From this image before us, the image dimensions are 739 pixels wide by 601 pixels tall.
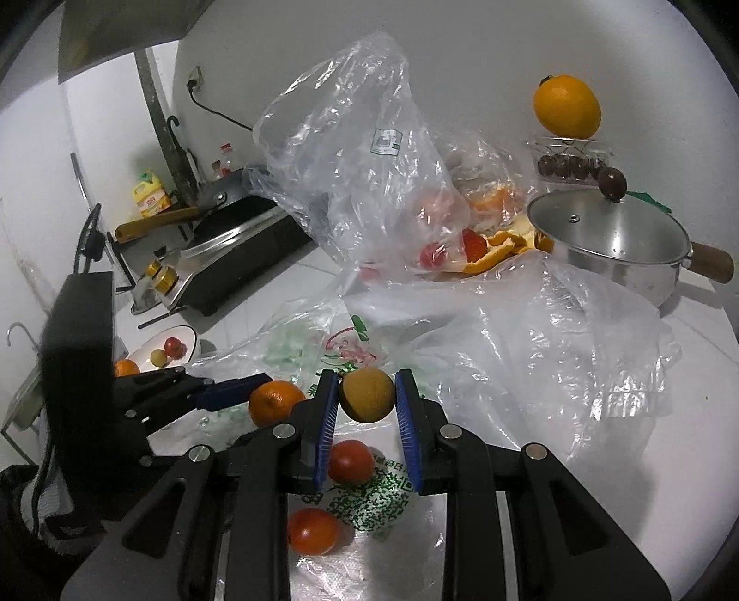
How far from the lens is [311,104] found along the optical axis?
24.7cm

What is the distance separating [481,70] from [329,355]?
500mm

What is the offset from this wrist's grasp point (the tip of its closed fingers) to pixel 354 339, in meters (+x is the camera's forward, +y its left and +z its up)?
(0.086, 0.009, 0.008)

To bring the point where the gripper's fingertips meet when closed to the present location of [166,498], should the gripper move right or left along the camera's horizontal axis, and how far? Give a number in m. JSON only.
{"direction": "left", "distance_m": 0.050}

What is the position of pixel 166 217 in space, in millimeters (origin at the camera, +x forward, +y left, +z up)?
(382, 336, 143)

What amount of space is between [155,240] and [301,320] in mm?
1297

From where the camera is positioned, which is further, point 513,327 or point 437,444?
point 513,327

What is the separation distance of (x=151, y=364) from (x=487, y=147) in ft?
1.746

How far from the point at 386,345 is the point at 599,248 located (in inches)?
6.84

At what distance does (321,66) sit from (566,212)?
0.922 ft

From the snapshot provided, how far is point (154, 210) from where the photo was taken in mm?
900

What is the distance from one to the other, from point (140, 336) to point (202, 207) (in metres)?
0.287

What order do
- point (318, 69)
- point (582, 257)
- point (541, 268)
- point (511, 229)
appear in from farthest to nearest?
point (511, 229)
point (318, 69)
point (582, 257)
point (541, 268)

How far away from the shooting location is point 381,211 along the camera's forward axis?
0.276m

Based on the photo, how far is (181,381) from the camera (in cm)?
16.2

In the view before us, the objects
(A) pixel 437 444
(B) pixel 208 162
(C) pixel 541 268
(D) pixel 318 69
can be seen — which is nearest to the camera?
(A) pixel 437 444

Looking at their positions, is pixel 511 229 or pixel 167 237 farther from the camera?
pixel 167 237

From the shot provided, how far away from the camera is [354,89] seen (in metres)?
0.238

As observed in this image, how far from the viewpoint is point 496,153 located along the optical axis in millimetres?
298

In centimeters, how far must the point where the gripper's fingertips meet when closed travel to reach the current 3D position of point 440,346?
4.6

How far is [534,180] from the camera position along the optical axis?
0.985 feet

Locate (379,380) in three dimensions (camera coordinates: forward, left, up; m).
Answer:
(0.115, -0.006, -0.032)

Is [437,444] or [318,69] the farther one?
[318,69]

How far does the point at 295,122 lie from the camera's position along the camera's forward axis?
25.7 cm

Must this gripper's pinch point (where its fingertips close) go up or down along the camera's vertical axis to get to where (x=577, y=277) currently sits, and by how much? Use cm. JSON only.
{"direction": "up", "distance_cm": 4.8}

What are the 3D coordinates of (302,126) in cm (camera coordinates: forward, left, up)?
(26.1, 6.8, 19.0)

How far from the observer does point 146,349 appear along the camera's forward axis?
1.028ft
